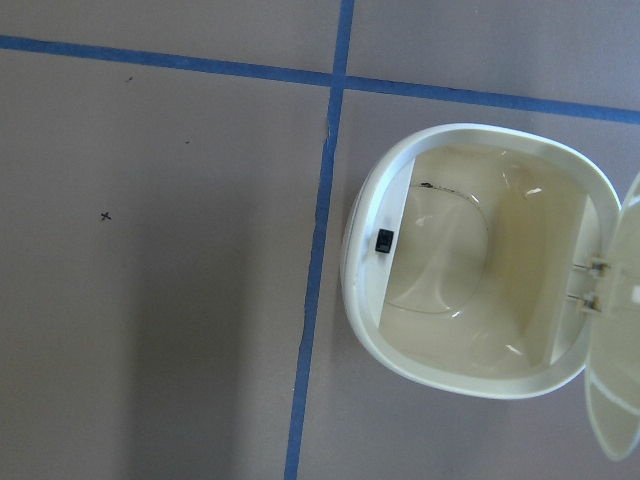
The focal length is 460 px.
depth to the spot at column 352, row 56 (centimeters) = 35.6
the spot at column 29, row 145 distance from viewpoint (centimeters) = 35.6
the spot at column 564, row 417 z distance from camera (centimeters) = 36.8
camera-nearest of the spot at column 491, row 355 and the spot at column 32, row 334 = spot at column 491, row 355
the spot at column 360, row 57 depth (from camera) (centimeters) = 35.6
